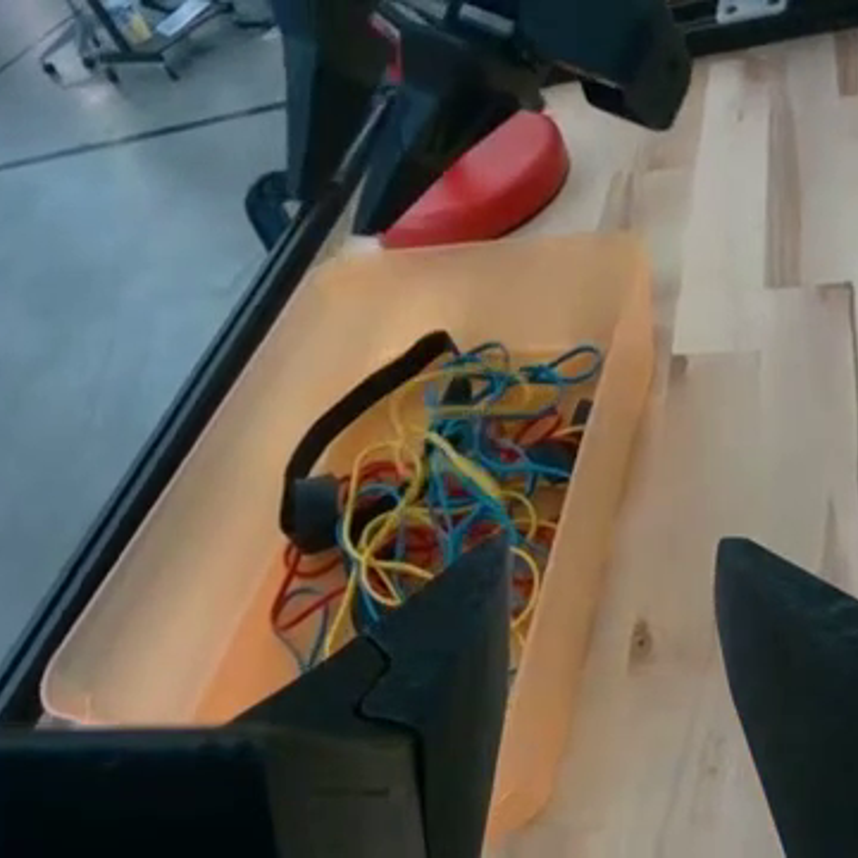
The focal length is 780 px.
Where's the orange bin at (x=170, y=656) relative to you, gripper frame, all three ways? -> I can touch the orange bin with my fingertips by moving 17.4 cm left, 14.9 cm down and 18.4 cm forward.
